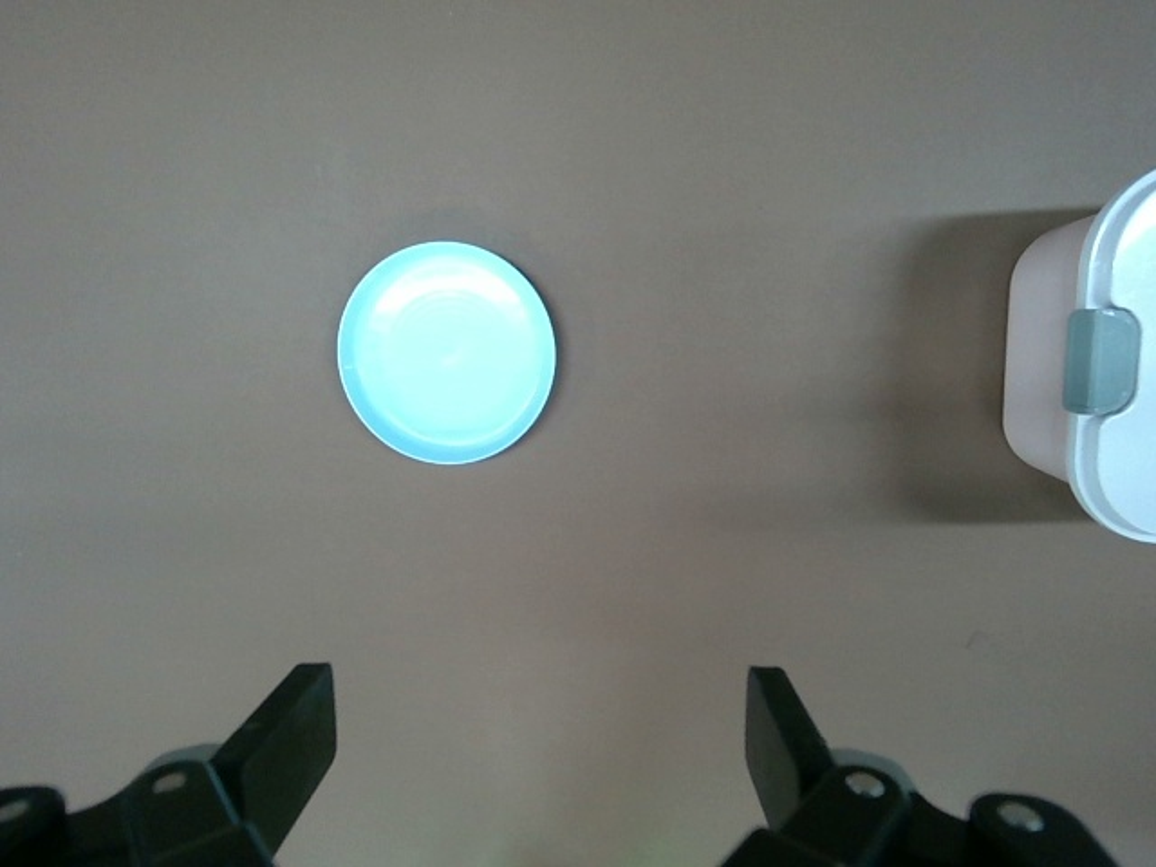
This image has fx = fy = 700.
Quick check: width of the blue plate, in metres? Answer in JSON. Answer: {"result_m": 0.185}
Please determine how far apart the blue plate seen at [447, 353] and the container lid seen at [1109, 383] are. Answer in metres. Answer in JSON. Answer: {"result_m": 0.473}
